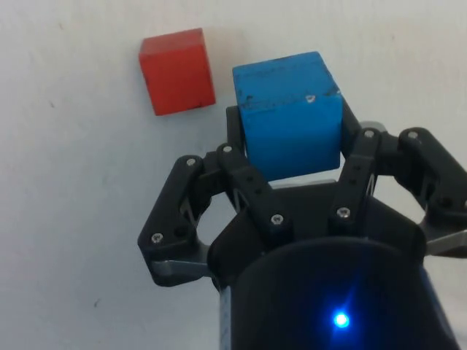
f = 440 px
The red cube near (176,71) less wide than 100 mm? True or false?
true
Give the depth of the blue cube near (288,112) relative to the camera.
Close to 200 mm.
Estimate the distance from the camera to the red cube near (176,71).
Roughly 331 mm from the viewpoint.
